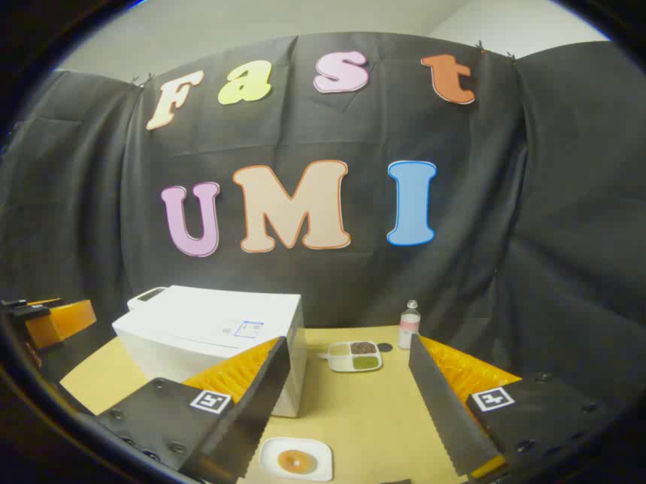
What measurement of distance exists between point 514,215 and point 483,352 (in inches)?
24.68

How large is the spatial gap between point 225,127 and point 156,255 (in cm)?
65.0

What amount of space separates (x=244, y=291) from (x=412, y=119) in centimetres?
88.0

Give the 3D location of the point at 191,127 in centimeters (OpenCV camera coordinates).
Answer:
(-52.2, -49.0, 72.3)

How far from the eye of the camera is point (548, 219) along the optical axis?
0.467 meters

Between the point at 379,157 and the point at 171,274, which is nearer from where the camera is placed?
the point at 379,157

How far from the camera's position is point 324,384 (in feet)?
1.772

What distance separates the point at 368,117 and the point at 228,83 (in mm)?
566

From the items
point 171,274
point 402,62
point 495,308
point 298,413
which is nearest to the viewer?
point 298,413

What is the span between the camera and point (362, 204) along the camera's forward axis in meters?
0.719

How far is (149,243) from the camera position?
2.750 feet

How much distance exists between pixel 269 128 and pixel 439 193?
23.68 inches

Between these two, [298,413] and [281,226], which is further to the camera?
[281,226]

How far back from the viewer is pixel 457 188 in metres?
0.675

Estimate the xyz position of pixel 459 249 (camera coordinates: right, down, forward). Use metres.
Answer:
(0.448, 0.028, 0.699)

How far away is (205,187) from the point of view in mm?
756

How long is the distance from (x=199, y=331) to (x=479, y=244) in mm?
866

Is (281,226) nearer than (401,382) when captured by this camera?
No

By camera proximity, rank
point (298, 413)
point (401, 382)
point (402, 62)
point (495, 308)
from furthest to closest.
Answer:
point (495, 308), point (402, 62), point (401, 382), point (298, 413)

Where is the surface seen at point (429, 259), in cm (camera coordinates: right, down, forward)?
(34.9, 6.7, 73.3)

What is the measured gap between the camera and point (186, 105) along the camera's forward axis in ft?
2.320

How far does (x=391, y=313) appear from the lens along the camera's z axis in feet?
2.591

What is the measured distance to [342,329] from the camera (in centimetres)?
81.8
